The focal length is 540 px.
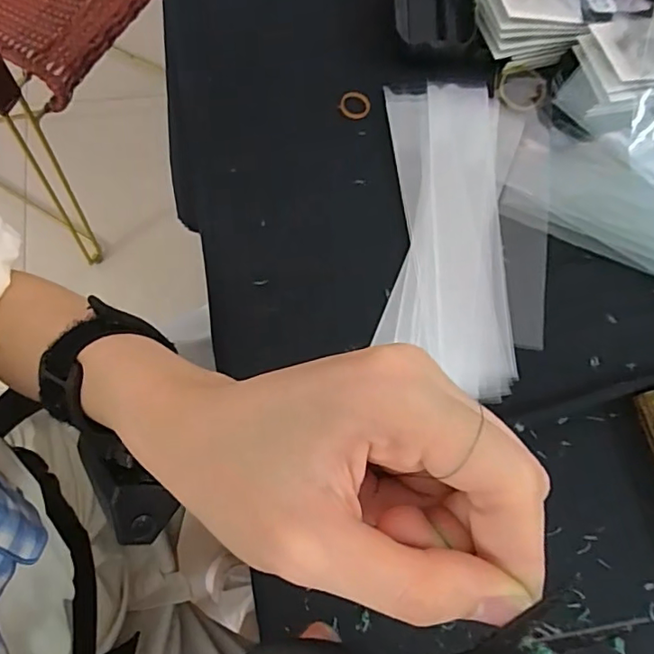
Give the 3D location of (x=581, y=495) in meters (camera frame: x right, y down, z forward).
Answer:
(0.134, 0.094, 0.305)

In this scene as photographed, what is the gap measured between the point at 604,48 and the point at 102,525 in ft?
1.594

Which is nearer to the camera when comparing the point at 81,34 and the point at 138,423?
the point at 138,423

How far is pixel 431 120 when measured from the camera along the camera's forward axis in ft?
1.230

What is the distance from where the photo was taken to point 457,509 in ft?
0.455

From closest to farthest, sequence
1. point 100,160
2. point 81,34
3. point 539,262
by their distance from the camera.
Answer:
point 539,262 → point 81,34 → point 100,160

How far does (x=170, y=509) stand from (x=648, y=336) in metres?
0.291

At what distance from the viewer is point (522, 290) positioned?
0.342 m

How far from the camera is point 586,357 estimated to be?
1.092 feet

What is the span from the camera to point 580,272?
1.166 feet

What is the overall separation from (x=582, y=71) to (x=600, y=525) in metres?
0.268

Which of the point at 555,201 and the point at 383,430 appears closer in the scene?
the point at 383,430

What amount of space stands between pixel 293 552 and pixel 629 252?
0.320m

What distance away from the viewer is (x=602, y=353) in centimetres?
33.6

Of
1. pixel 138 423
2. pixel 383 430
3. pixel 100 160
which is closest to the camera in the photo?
pixel 383 430

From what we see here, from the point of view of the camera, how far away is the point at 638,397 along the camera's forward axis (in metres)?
0.325

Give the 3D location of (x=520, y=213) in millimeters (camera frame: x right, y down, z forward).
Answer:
(116, -68, 362)

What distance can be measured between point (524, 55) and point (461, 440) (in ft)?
1.161

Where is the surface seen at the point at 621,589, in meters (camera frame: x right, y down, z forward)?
(0.150, 0.139, 0.292)

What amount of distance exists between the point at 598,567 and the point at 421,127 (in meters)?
0.280

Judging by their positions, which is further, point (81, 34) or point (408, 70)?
point (81, 34)

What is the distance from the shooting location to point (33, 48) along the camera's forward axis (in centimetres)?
72.3

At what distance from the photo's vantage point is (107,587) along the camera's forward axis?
1.289 ft
